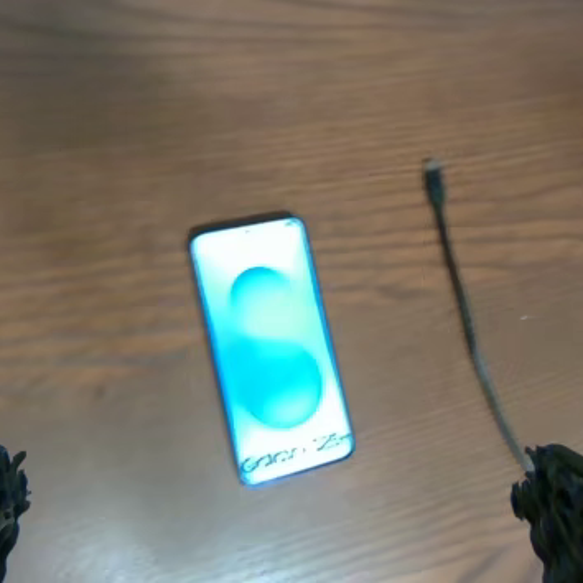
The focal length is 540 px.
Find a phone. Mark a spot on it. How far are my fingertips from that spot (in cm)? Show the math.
Where the fingertips would meet: pixel (262, 476), depth ~ 9.5 cm
Phone: pixel (251, 252), depth ~ 33.9 cm
Ahead = object depth - fingertip depth = 33.9 - 9.5 = 24.4 cm
Right of the fingertips ~ -1.0 cm
Down from the fingertips ~ -5.5 cm
Total distance = sqrt(ahead**2 + right**2 + down**2) = sqrt(24.4**2 + (-1.0)**2 + (-5.5)**2) = 25.0 cm
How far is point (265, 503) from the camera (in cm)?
33.0
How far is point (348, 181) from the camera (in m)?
0.372
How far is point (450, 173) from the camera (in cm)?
39.4
